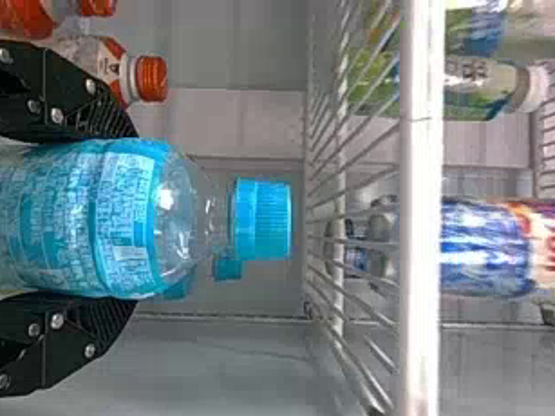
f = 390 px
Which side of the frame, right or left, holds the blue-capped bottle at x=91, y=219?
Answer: Left.
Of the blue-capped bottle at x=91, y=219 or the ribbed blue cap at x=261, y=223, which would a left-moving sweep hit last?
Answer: The blue-capped bottle.
